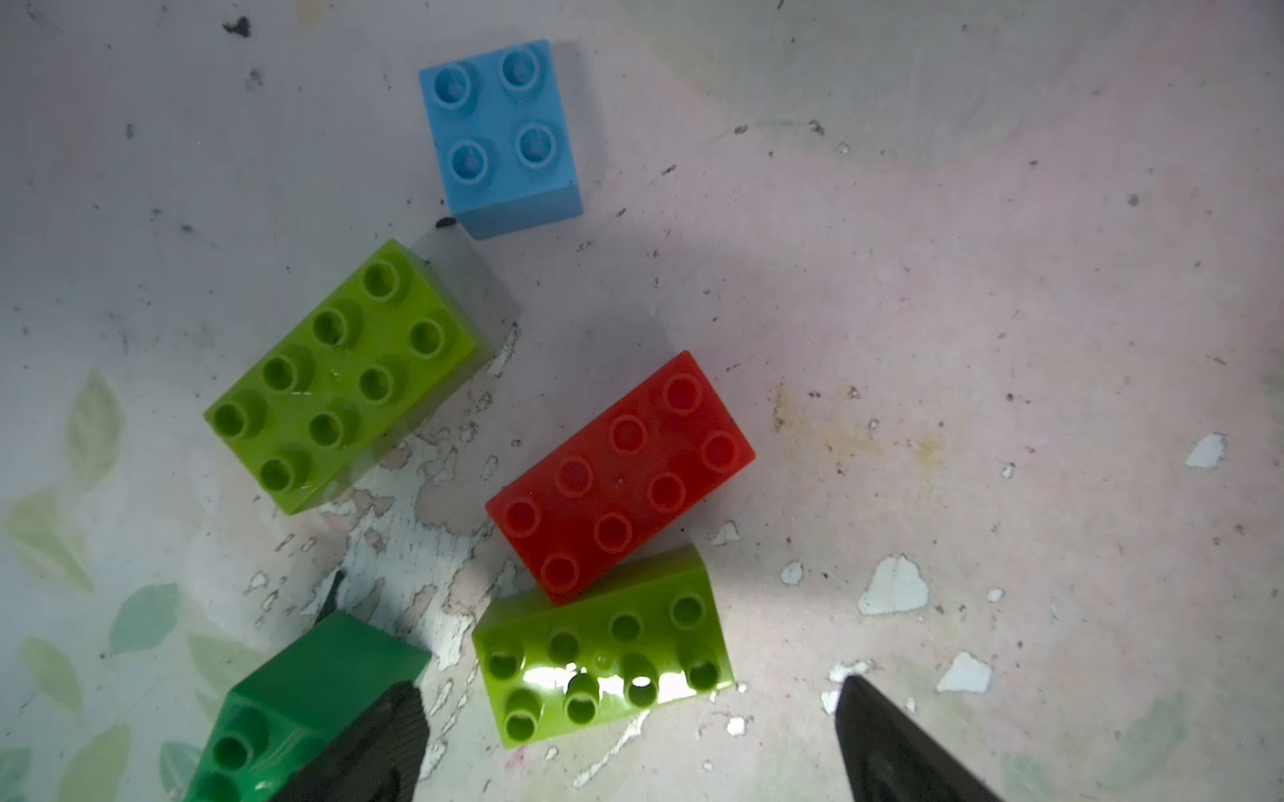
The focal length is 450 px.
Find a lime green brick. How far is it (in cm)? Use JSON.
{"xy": [385, 349], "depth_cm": 11.0}
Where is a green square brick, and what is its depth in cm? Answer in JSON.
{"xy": [291, 706], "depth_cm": 10.1}
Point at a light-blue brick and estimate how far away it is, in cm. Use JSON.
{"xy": [492, 98], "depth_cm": 10.7}
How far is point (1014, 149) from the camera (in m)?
0.13
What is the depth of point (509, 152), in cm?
10.8
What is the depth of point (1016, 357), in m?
0.13
